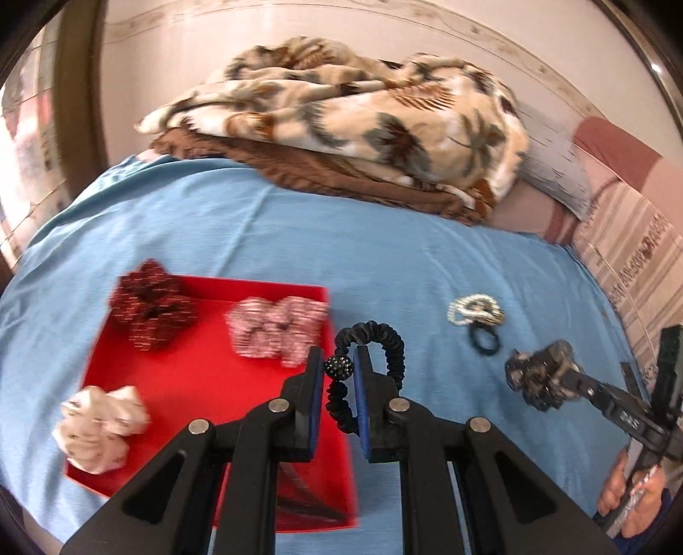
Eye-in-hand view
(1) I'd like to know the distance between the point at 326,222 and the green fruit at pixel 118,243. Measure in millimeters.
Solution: The camera can't see the green fruit from here.
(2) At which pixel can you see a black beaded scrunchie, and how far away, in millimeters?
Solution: 395,350, 136 mm
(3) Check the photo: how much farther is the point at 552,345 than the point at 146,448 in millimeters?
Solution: 41 mm
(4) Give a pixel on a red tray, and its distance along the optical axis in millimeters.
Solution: 205,384, 205 mm
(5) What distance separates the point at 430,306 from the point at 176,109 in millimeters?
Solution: 723 mm
